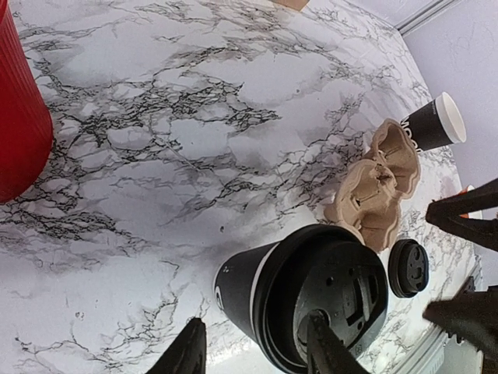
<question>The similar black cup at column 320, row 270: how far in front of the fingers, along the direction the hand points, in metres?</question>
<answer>Approx. 0.028m.</answer>
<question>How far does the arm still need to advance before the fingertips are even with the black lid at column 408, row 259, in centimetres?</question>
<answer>Approx. 18.6cm.</answer>
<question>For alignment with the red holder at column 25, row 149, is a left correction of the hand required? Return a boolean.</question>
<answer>True</answer>
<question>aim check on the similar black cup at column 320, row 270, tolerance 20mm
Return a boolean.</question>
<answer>False</answer>
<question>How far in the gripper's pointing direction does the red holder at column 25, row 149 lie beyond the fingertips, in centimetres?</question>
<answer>Approx. 6.9cm.</answer>
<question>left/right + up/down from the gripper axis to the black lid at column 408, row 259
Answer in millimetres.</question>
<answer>Right by 215mm, down by 129mm.</answer>
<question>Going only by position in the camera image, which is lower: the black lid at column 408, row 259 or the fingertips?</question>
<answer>The fingertips.</answer>
